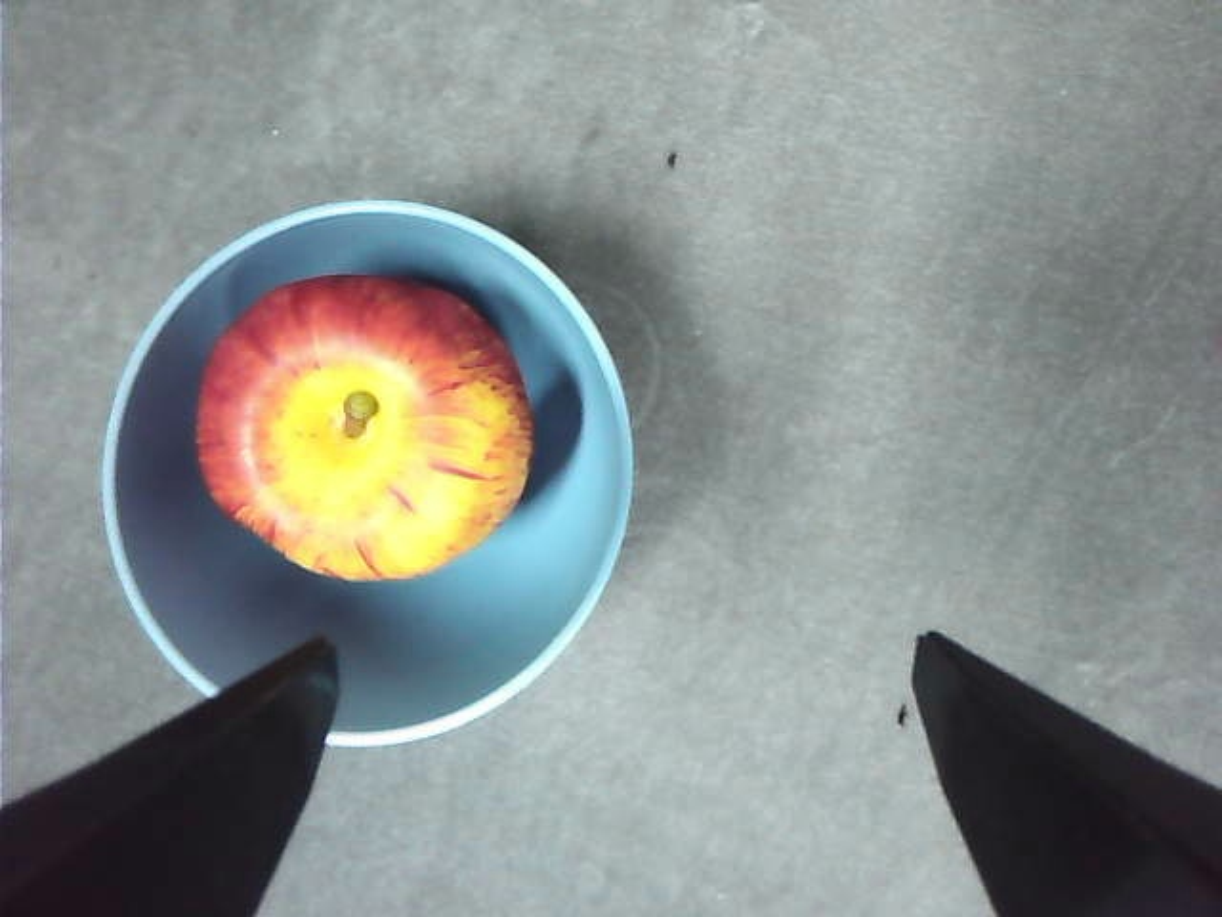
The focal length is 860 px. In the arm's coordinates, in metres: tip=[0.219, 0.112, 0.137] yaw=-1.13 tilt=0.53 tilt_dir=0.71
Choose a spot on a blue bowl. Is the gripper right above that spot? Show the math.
Blue bowl: pixel (480, 660)
Spot straight below the gripper: (691, 623)
Gap right in the image ~ -0.047 m
Gap up in the image ~ -0.008 m
Image right, in the arm's axes = (cos(yaw), sin(yaw)) = (cos(-1.13), sin(-1.13)) = (0.427, -0.904)
Image up, in the arm's axes = (-sin(yaw), cos(yaw)) = (0.904, 0.427)
Move = gap right * image right + gap up * image up = -0.047 * (0.427, -0.904) + (-0.008) * (0.904, 0.427) = (-0.027, 0.039) m
Goal = tip + move = (0.219, 0.112) + (-0.027, 0.039) = (0.192, 0.151) m
Distance to move = sqrt((-0.027)**2 + 0.039**2) = 0.047 m
Lined up (within 0.02 m)? 0.047 >= 0.02, so no
